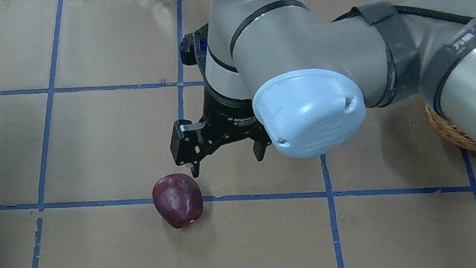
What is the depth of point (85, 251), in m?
0.859
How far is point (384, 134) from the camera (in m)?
0.910
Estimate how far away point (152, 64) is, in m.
1.004
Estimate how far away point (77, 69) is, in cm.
100.7
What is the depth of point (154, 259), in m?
0.840
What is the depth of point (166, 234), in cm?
86.3
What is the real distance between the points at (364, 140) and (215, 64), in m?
0.488
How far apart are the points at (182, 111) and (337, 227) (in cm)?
34.1
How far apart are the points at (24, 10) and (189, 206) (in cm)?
59.4
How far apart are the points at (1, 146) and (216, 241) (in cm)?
42.5
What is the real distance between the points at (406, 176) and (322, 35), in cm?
55.3
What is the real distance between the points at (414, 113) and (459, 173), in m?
0.133
